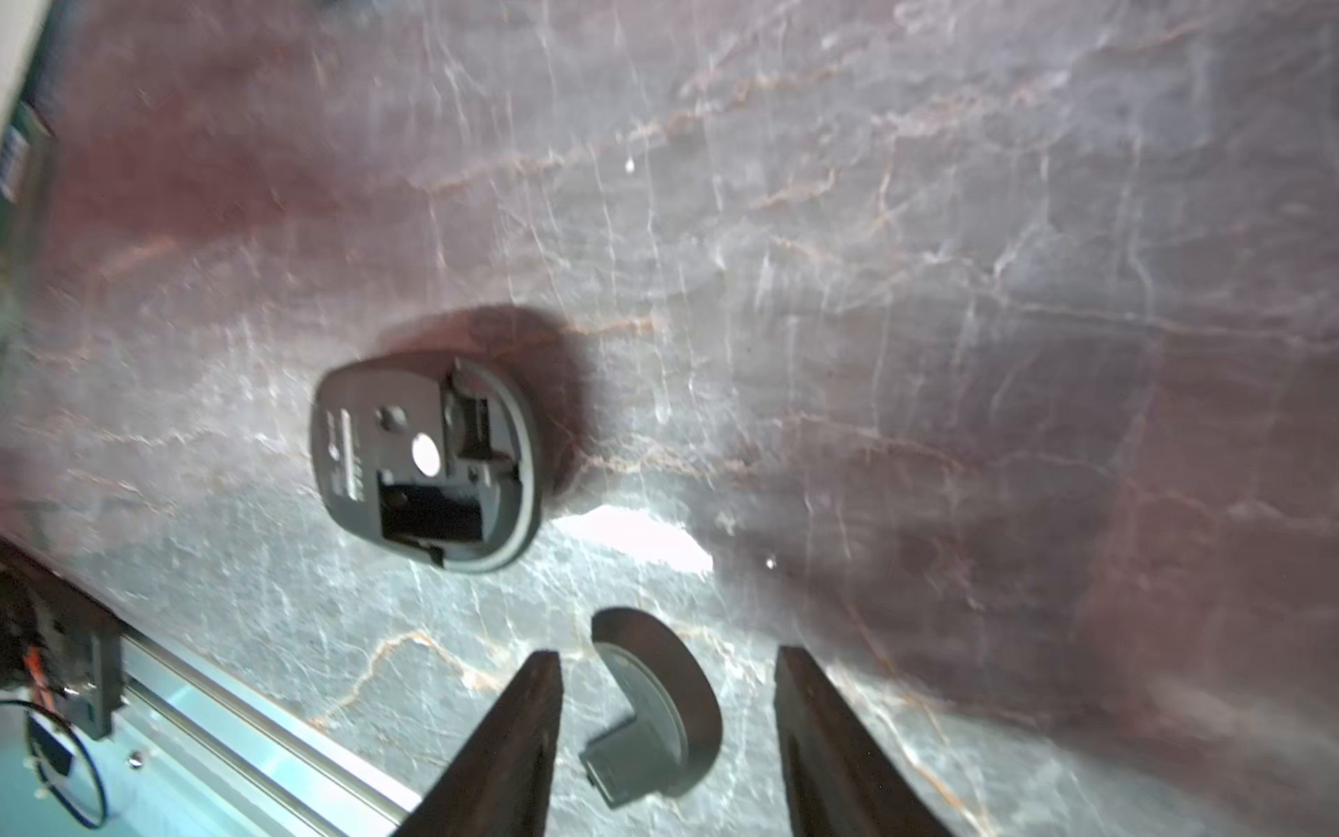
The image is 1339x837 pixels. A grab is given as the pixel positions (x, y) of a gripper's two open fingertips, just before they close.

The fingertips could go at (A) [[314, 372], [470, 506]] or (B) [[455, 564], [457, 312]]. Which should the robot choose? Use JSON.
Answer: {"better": "B", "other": "finger_hits_object"}

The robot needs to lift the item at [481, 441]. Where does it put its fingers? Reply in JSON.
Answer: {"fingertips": [[458, 307], [522, 590]]}

